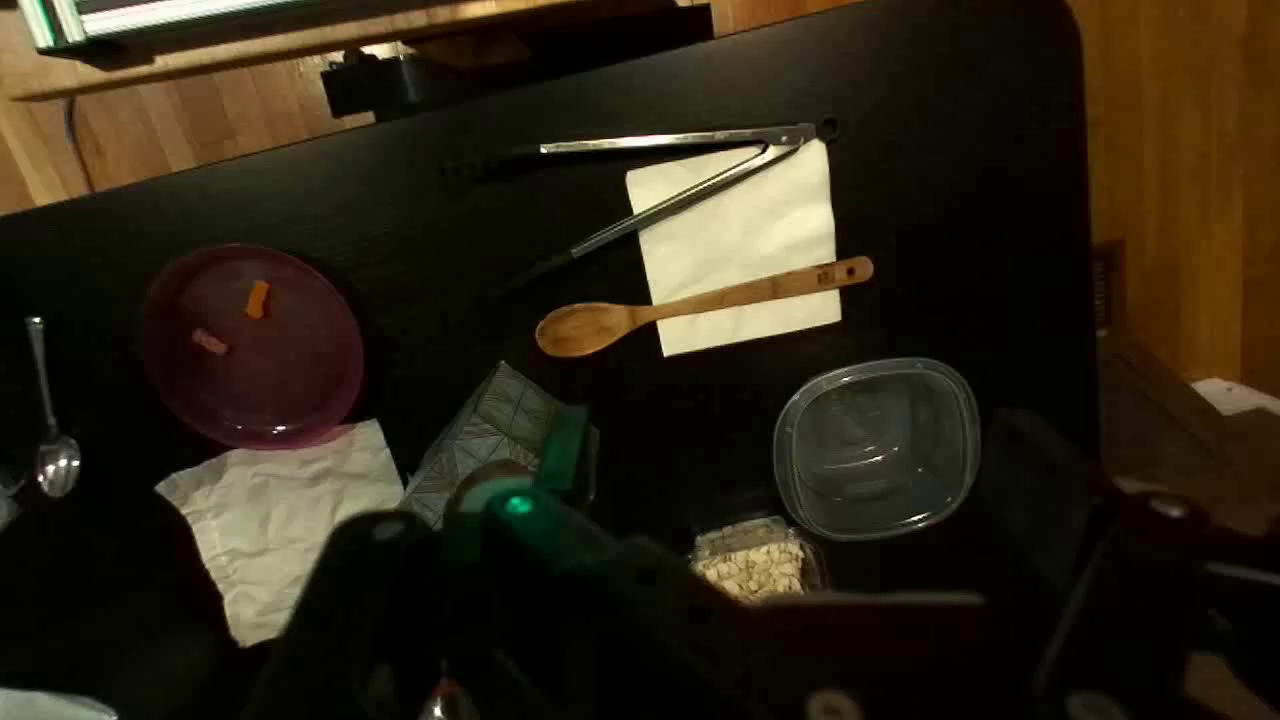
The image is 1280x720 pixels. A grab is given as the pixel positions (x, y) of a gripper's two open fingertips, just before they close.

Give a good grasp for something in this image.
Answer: [[779, 513], [849, 460]]

